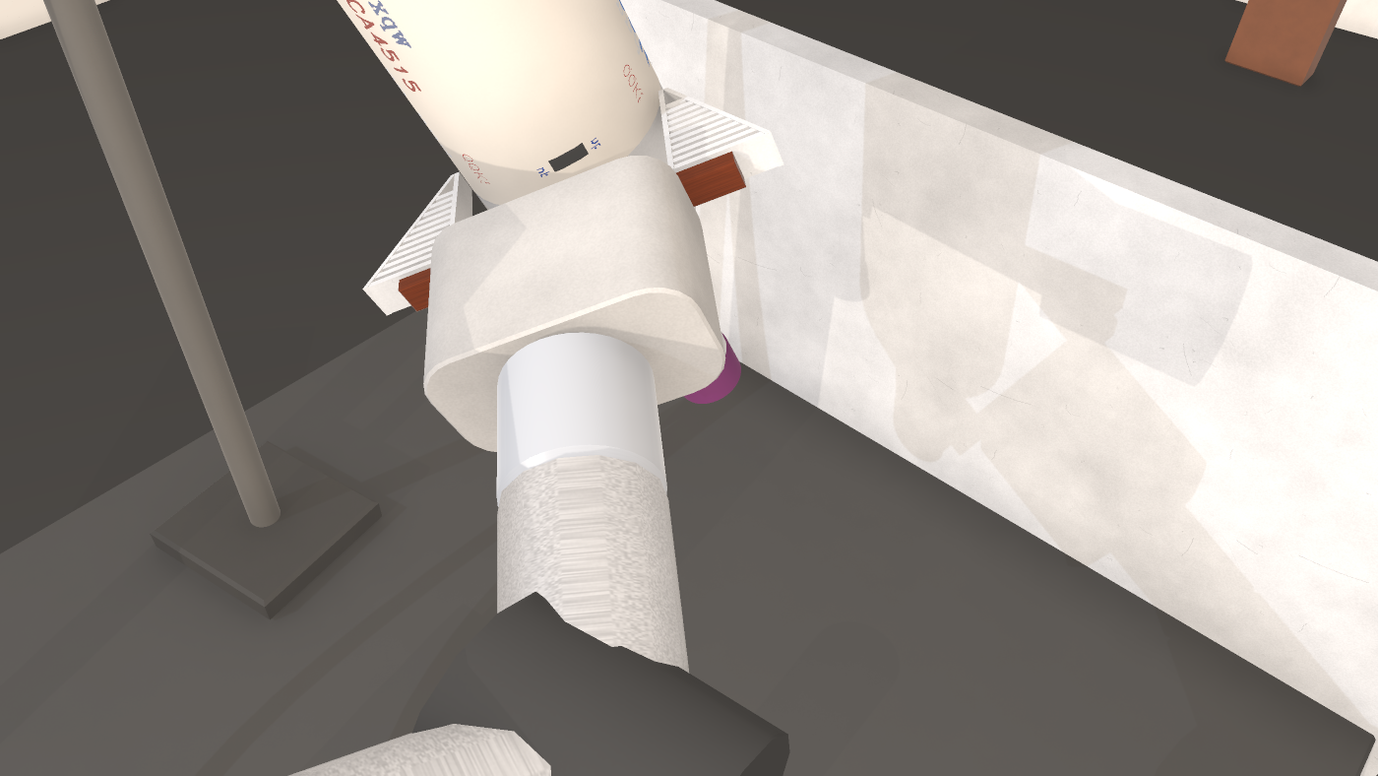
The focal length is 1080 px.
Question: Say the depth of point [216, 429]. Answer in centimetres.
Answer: 51.8 cm

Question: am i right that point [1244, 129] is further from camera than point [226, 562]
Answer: yes

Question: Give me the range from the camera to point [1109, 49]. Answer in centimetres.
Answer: 249.9 cm

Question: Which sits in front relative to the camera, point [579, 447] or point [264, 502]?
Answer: point [579, 447]

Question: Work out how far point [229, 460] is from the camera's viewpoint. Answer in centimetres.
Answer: 53.2 cm

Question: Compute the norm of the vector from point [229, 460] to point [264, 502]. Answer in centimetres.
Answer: 3.5 cm

